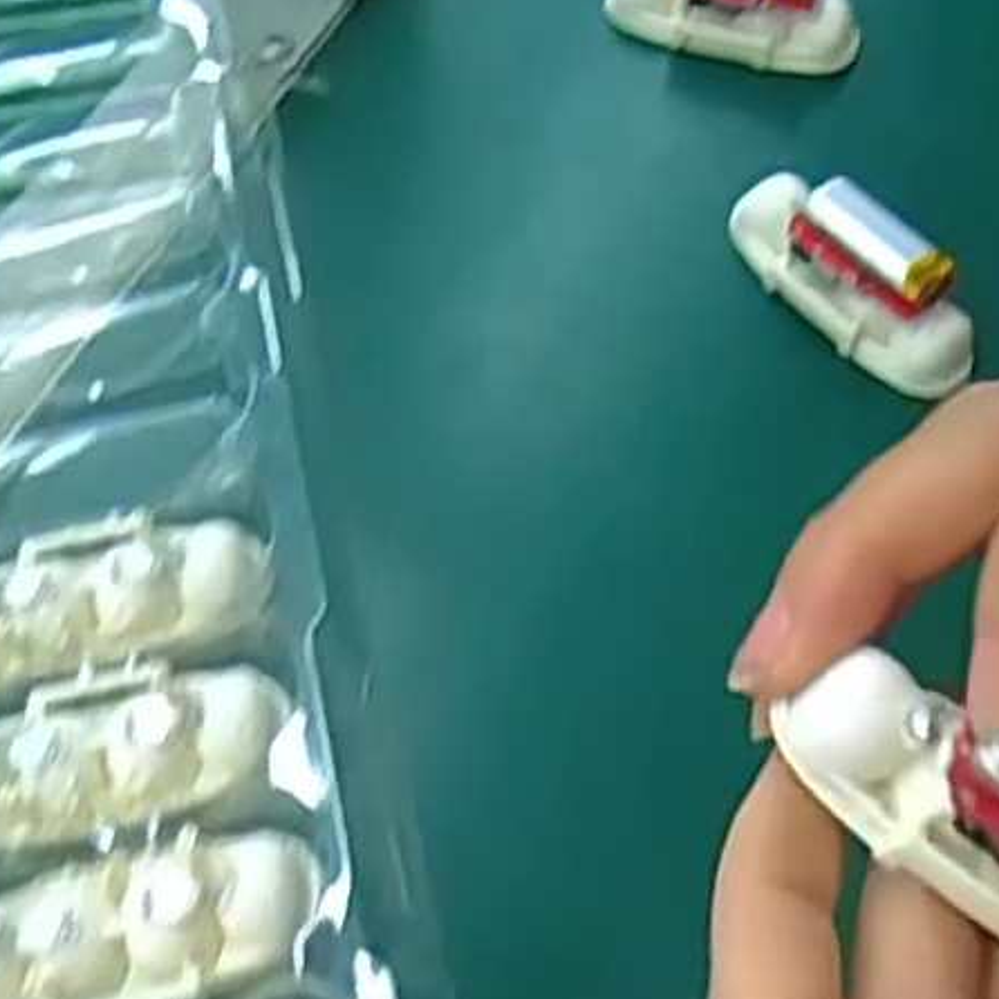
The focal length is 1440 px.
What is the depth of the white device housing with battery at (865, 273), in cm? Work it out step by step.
Edge pixels: (750, 187), (970, 376)
Physical span ≈ 6.4 cm
Span in the image = sqrt((970 - 750)^2 + (376 - 187)^2) = 290 px
Distance from the camera = focal length * physical span / span in the image = 1440 * 6.4 / 290 = 31.8 cm
